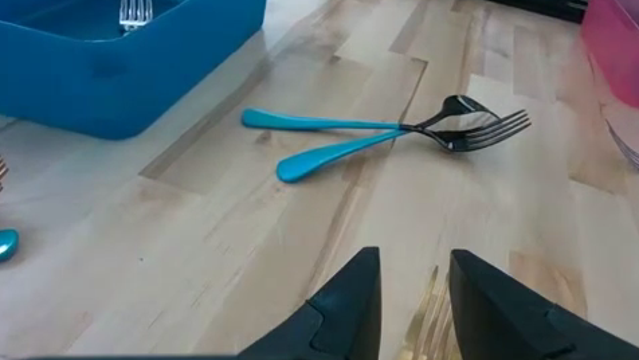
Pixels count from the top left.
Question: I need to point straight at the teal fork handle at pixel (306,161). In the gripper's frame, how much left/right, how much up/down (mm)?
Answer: left: 55 millimeters, down: 21 millimeters

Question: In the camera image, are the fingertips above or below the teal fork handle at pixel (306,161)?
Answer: below

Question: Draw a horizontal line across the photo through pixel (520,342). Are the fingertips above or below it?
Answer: above

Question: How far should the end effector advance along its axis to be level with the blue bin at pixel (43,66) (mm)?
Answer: 145 millimeters

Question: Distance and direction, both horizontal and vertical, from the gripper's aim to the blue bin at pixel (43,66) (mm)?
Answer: left: 192 millimeters, up: 39 millimeters

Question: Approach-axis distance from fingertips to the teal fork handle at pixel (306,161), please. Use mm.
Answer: 168 millimeters

